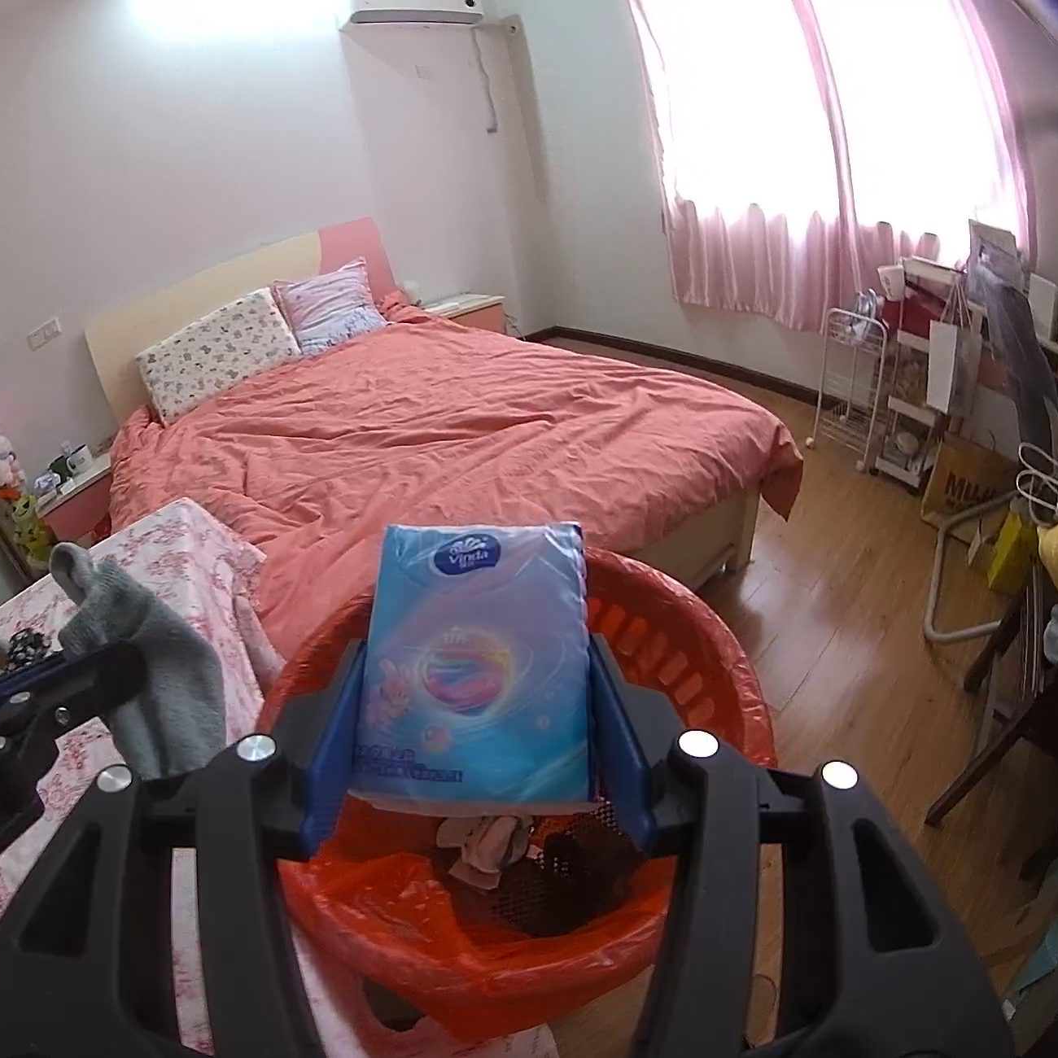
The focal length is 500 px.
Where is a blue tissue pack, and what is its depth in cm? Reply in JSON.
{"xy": [474, 706], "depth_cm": 10.2}
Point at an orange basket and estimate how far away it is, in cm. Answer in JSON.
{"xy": [375, 902], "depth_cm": 20.4}
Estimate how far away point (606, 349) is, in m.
2.772
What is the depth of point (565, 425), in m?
1.024
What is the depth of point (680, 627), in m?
0.279
